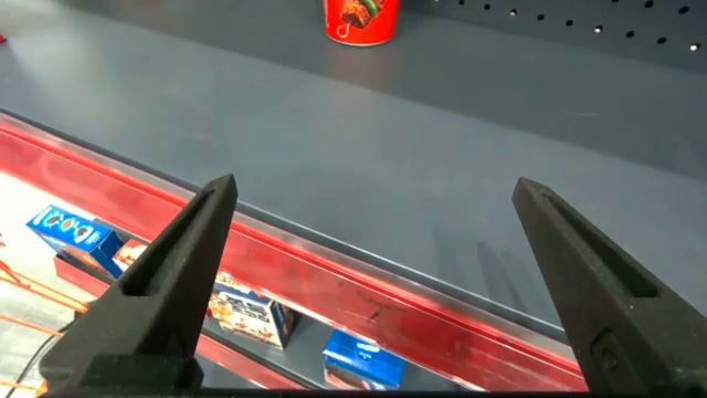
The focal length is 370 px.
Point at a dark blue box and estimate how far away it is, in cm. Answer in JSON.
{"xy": [77, 237], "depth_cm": 52.2}
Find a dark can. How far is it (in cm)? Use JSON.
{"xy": [359, 20], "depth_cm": 30.4}
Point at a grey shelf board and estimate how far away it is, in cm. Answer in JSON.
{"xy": [379, 142], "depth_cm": 23.5}
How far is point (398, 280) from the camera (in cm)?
17.7
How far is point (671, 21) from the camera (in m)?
0.321
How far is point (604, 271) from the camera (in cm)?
8.3
